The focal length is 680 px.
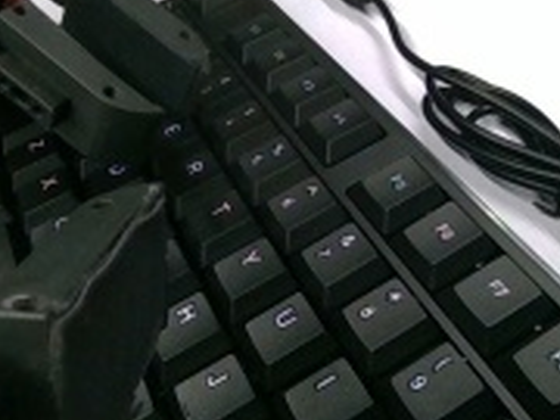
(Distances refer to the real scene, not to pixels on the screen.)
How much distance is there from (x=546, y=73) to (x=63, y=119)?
0.476 feet

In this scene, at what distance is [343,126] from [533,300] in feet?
0.23

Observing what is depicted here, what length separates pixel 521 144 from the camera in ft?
0.58

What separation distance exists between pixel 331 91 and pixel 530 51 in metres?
0.07

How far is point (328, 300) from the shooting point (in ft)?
0.49

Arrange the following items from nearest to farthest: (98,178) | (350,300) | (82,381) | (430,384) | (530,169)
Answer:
1. (82,381)
2. (430,384)
3. (350,300)
4. (530,169)
5. (98,178)

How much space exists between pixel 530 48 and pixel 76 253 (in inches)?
7.44

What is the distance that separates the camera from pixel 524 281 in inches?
5.41

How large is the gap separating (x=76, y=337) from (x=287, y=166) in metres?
0.12

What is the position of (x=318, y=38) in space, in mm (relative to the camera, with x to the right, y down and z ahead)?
(15, -63, 247)

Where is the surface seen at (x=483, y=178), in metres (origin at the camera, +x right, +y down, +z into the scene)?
(0.057, -0.009, 0.186)

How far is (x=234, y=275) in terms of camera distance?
0.16 meters

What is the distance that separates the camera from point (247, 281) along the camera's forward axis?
15.7 centimetres

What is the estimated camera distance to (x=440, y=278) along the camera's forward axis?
0.479ft

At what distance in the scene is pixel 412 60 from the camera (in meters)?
0.21

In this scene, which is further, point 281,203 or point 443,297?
point 281,203

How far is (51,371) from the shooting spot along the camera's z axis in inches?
2.44

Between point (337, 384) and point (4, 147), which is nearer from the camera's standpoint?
point (337, 384)

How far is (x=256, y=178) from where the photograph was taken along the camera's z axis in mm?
177

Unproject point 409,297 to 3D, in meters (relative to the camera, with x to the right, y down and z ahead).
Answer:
(0.028, 0.018, 0.143)

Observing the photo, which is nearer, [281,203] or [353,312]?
[353,312]

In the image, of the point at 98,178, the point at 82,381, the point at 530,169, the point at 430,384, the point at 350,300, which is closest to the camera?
the point at 82,381

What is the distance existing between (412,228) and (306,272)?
26mm
